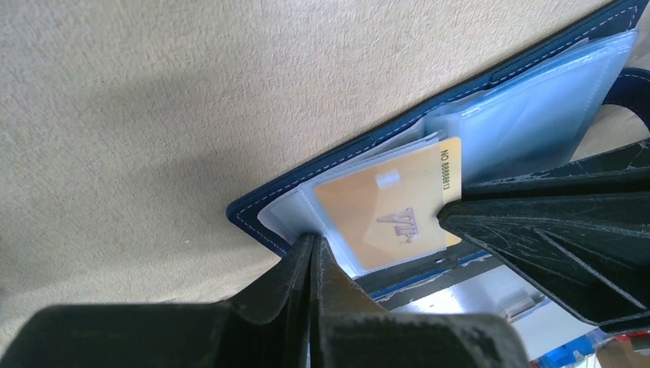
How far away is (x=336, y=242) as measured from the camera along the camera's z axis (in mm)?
149

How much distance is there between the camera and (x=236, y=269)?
15.2 cm

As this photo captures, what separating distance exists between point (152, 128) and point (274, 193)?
45 millimetres

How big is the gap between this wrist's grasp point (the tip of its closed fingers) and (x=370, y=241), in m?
0.027

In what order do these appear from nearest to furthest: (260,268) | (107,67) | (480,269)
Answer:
(107,67) → (260,268) → (480,269)

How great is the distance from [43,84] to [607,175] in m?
0.168

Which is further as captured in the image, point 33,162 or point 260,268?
point 260,268

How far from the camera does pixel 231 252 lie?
0.139m

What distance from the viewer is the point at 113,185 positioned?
9.1cm

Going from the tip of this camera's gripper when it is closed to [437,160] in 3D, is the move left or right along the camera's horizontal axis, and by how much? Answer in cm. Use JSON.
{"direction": "right", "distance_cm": 4.7}

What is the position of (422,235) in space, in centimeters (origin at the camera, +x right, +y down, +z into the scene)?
(4.4, 2.4, 15.9)

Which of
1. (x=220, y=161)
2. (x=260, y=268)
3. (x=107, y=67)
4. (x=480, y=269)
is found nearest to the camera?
(x=107, y=67)

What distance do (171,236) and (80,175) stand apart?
39 millimetres

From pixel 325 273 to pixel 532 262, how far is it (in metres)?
0.103

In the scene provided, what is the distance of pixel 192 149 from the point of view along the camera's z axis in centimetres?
9.1

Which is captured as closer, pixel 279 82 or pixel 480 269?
pixel 279 82

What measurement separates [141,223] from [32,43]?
6.0 cm

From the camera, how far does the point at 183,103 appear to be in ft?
0.263

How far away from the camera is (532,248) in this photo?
137mm

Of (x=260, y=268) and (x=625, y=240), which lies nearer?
(x=625, y=240)

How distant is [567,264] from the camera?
0.136m

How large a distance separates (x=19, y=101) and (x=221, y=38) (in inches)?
1.68

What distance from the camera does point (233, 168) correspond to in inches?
4.04

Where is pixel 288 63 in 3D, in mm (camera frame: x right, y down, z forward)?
(-11, -31, 82)

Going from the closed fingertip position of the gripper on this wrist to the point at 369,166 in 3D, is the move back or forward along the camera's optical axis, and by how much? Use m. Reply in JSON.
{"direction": "back", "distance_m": 0.032}

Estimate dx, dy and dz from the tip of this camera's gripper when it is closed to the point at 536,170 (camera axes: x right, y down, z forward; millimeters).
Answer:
(106, -32, 7)

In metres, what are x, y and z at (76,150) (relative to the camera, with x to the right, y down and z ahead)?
(-0.062, -0.009, 0.079)
